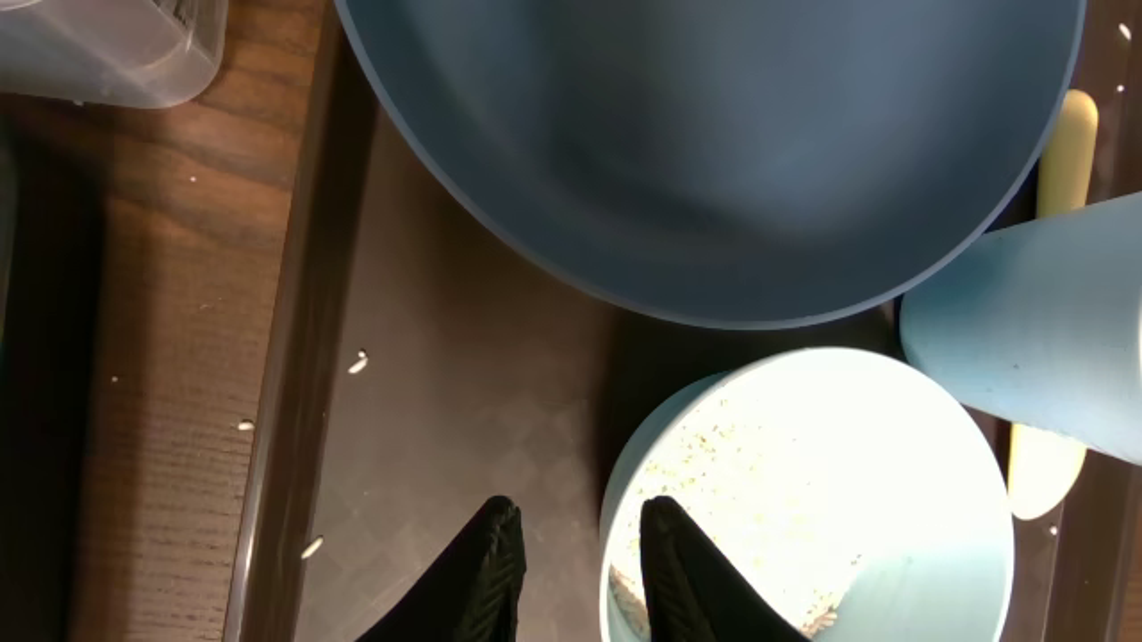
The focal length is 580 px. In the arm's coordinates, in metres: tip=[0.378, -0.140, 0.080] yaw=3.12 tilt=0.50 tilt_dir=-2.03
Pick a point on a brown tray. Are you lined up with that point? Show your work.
Brown tray: at (513, 380)
Spot straight below the gripper: (507, 427)
Offset right in the image ≈ 0.002 m
Offset up in the image ≈ 0.015 m
Image right, in the arm's axes = (cos(yaw), sin(yaw)) = (cos(3.12), sin(3.12)) = (-1.000, 0.022)
Image up, in the arm's axes = (-sin(yaw), cos(yaw)) = (-0.022, -1.000)
Move = offset right × image right + offset up × image up = 0.002 × (-1.000, 0.022) + 0.015 × (-0.022, -1.000) = (-0.002, -0.015) m
New position = tip + move = (0.378, -0.140) + (-0.002, -0.015) = (0.376, -0.155) m
Length of the move = √((-0.002)² + (-0.015)²) = 0.015 m
Lined up (within 0.02 m)? 0.015 < 0.02, so yes
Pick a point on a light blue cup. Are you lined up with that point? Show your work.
Light blue cup: at (1021, 321)
Spot straight below the gripper: (507, 427)
Offset right in the image ≈ 0.129 m
Offset up in the image ≈ 0.035 m
Image right, in the arm's axes = (cos(yaw), sin(yaw)) = (cos(3.12), sin(3.12)) = (-1.000, 0.022)
Image up, in the arm's axes = (-sin(yaw), cos(yaw)) = (-0.022, -1.000)
Move = offset right × image right + offset up × image up = 0.129 × (-1.000, 0.022) + 0.035 × (-0.022, -1.000) = (-0.130, -0.032) m
New position = tip + move = (0.378, -0.140) + (-0.130, -0.032) = (0.248, -0.172) m
Length of the move = √((-0.130)² + (-0.032)²) = 0.134 m
Lined up (within 0.02 m)? 0.134 ≥ 0.02, so no
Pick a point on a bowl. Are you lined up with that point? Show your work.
Bowl: at (902, 464)
Spot straight below the gripper: (507, 427)
Offset right in the image ≈ 0.118 m
Offset up in the image ≈ -0.009 m
Image right, in the arm's axes = (cos(yaw), sin(yaw)) = (cos(3.12), sin(3.12)) = (-1.000, 0.022)
Image up, in the arm's axes = (-sin(yaw), cos(yaw)) = (-0.022, -1.000)
Move = offset right × image right + offset up × image up = 0.118 × (-1.000, 0.022) + (-0.009) × (-0.022, -1.000) = (-0.118, 0.012) m
New position = tip + move = (0.378, -0.140) + (-0.118, 0.012) = (0.260, -0.128) m
Length of the move = √((-0.118)² + 0.012²) = 0.119 m
Lined up (within 0.02 m)? 0.119 ≥ 0.02, so no
